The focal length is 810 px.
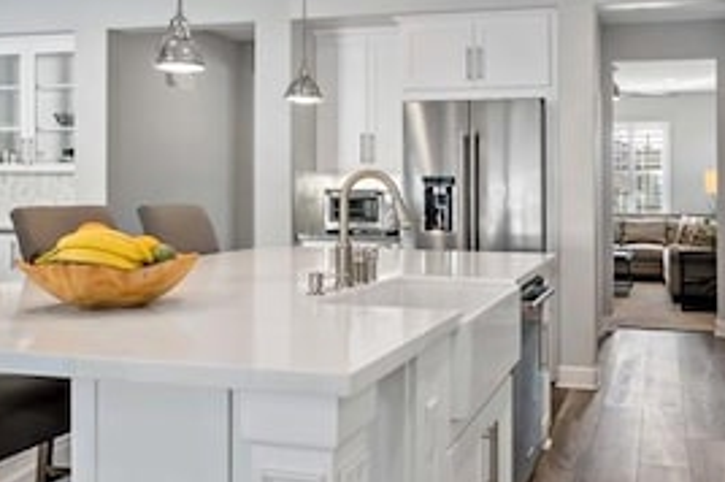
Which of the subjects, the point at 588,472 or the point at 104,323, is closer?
the point at 104,323

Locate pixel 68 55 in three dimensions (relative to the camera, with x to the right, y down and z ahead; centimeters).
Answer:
(-220, -143, 636)

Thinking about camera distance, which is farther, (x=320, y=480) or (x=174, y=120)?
(x=174, y=120)

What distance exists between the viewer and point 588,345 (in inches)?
193

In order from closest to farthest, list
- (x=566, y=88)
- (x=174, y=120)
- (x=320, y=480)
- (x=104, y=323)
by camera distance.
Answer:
(x=320, y=480) → (x=104, y=323) → (x=566, y=88) → (x=174, y=120)

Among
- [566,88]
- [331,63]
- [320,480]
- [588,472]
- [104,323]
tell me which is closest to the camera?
[320,480]

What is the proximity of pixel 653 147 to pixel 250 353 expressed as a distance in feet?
36.3

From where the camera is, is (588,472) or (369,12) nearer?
(588,472)

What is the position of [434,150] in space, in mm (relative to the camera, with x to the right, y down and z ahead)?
(480, -593, 5186)

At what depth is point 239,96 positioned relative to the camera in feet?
25.8

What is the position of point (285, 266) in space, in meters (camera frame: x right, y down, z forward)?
(-0.28, 0.09, 3.16)

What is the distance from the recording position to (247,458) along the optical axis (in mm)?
1799

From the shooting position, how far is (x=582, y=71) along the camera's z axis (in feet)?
16.0

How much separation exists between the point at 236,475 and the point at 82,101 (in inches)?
195

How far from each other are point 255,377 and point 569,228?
394 centimetres

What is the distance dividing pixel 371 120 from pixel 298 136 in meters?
0.53

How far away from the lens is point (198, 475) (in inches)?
71.9

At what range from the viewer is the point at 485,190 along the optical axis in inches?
199

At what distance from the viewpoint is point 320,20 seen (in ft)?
18.0

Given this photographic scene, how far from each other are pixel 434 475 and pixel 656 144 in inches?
417

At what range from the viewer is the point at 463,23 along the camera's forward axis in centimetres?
512

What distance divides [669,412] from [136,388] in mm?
3302

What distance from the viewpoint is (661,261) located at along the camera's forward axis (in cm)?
903
